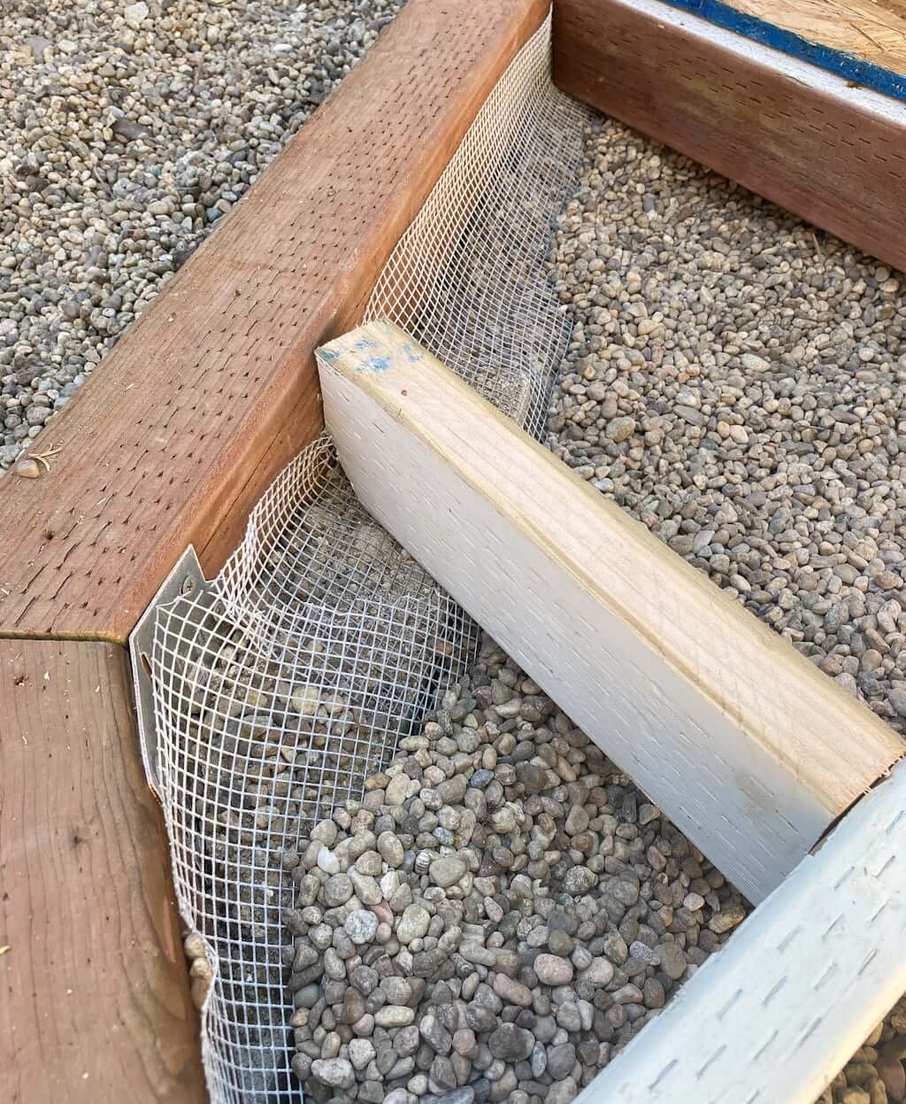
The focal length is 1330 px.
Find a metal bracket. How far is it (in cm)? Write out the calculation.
Location: (145, 644)
Edge pixels: (149, 785), (191, 544)
Size in pixels = √((191 - 149)² + (785 - 544)²) = 245 px
Actual size ≈ 15.9 cm
Depth = focal length · actual size / size in pixels = 1330 · 15.9 / 245 = 86.3 cm
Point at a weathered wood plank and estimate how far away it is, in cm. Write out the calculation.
Location: (602, 613)
Edge pixels: (319, 353), (831, 822)
Size in pixels = √((831 - 319)² + (822 - 353)²) = 694 px
Actual size ≈ 45.3 cm
Depth = focal length · actual size / size in pixels = 1330 · 45.3 / 694 = 86.8 cm
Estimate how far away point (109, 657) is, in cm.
84.7
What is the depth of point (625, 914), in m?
0.882
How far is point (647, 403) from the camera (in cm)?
121.3
